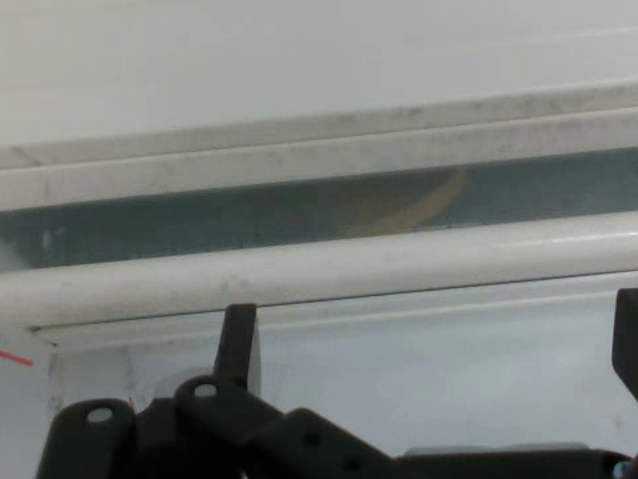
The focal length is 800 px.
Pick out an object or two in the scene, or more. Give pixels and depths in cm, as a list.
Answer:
- handle (298, 268): 30.0 cm

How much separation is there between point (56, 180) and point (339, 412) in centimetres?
32.6

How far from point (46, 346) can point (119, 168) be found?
0.316 meters

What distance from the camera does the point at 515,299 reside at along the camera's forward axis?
58.2 cm

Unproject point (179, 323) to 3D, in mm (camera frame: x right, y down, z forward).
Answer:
(-97, 58, 558)

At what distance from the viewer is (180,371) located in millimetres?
584

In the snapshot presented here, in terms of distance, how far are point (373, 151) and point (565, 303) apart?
0.345 metres

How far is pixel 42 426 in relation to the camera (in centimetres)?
57.2

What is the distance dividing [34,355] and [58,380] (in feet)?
0.089

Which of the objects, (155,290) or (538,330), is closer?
(155,290)

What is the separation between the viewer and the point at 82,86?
0.293m

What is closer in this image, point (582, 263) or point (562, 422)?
point (582, 263)

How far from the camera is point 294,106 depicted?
0.285 meters

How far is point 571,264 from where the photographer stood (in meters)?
0.307

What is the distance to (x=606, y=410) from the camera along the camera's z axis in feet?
1.853

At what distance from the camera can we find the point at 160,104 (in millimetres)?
287

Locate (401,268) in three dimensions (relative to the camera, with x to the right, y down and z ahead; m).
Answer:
(0.031, 0.011, 0.303)
